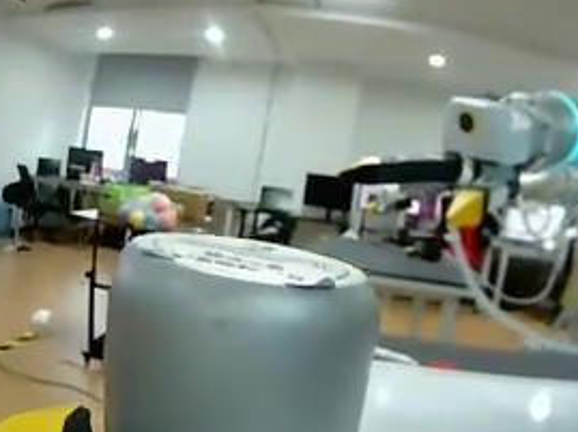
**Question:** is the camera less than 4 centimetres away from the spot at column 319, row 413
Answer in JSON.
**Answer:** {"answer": false}

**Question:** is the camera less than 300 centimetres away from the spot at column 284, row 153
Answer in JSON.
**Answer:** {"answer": false}

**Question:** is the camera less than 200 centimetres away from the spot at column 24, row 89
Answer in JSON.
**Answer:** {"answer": false}

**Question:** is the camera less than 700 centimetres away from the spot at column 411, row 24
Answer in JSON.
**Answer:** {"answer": true}

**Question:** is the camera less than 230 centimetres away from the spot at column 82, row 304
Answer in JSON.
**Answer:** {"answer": false}

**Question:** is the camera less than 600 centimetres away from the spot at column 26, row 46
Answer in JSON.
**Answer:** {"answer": true}

